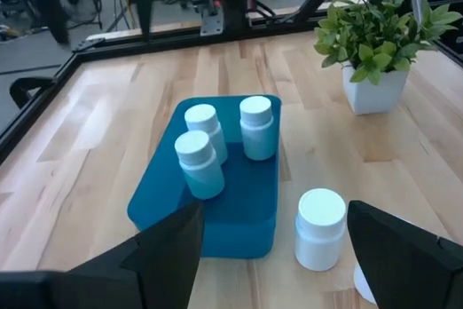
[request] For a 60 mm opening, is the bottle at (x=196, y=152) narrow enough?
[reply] Yes
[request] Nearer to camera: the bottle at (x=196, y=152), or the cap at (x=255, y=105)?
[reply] bottle
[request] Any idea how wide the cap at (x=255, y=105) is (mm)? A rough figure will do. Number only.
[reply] 34
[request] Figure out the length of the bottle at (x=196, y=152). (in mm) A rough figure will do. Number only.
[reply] 79
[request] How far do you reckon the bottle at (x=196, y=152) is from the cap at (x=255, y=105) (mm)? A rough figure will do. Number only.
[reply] 92
